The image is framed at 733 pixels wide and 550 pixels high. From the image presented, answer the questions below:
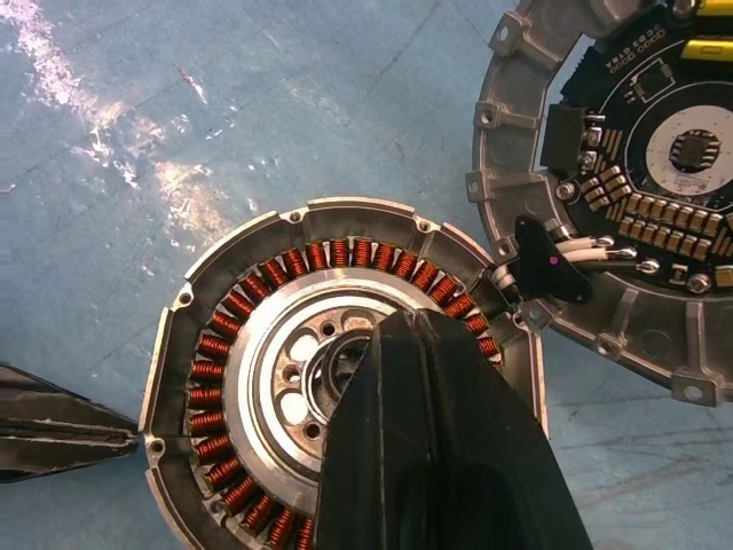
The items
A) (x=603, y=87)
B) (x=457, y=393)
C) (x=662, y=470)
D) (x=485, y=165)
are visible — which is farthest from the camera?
(x=662, y=470)

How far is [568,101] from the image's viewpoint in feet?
0.335

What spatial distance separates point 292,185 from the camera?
0.529 ft

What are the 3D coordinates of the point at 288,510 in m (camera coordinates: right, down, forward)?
(-0.018, 0.054, 0.104)

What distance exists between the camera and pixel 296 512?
103 millimetres

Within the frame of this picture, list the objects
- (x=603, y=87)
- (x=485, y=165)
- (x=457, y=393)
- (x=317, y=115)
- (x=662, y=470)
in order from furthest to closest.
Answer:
1. (x=317, y=115)
2. (x=662, y=470)
3. (x=485, y=165)
4. (x=603, y=87)
5. (x=457, y=393)

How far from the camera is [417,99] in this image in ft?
0.573

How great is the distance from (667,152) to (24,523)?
0.186 metres

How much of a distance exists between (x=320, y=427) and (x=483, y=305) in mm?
55

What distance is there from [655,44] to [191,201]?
0.138 meters

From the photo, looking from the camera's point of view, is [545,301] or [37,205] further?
[37,205]

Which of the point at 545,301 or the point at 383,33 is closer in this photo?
the point at 545,301

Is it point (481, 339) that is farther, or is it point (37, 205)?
point (37, 205)

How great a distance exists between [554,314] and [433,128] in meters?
0.091

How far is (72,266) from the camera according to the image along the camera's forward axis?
0.148 metres

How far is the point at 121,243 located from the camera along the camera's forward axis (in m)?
0.152

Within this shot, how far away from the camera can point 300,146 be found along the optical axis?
16.6 centimetres

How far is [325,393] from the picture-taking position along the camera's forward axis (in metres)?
0.112

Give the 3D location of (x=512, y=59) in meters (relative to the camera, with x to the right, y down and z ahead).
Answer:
(0.034, -0.051, 0.105)

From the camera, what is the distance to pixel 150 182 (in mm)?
159

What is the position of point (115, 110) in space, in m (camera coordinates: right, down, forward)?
(-0.095, -0.063, 0.167)

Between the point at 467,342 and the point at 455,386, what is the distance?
0.042 feet

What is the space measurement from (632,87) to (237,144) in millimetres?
125
